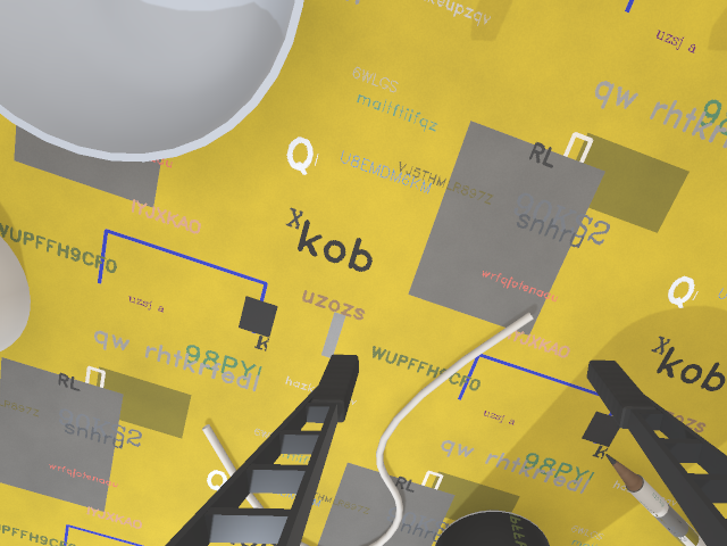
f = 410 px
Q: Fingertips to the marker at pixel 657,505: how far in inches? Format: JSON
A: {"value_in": 7.2}
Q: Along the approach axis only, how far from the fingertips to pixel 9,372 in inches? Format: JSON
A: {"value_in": 3.2}
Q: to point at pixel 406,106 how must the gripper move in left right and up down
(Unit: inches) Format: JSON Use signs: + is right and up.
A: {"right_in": -1.0, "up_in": 3.4}
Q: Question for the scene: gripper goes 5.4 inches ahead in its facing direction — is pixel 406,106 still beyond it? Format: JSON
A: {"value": false}
